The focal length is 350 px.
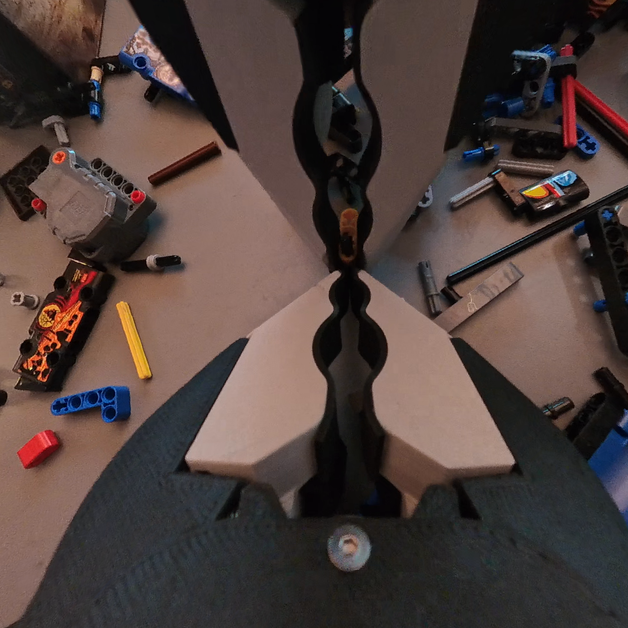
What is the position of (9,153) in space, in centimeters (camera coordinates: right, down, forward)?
(-17.1, -9.2, 21.8)

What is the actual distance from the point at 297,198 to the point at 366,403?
0.071m

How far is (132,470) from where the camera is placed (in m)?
0.068

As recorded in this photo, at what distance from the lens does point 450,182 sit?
0.151 metres

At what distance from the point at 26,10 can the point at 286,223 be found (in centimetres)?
15.8

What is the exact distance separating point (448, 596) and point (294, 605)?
20 mm

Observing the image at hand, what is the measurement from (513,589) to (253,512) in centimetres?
3.9

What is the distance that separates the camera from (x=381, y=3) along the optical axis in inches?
2.77

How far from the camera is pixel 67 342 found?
17.1cm

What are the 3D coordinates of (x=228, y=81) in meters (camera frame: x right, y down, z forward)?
(-0.021, -0.059, 0.090)

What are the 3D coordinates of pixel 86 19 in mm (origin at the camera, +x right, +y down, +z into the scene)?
(-128, -168, 211)

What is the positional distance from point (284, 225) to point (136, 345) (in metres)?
0.086

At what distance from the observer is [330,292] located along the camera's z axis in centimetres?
11.5

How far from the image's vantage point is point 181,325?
16.8 cm

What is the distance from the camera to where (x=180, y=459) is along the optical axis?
0.069 m

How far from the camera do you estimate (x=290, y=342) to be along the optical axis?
9.5 cm

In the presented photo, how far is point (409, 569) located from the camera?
0.152 feet
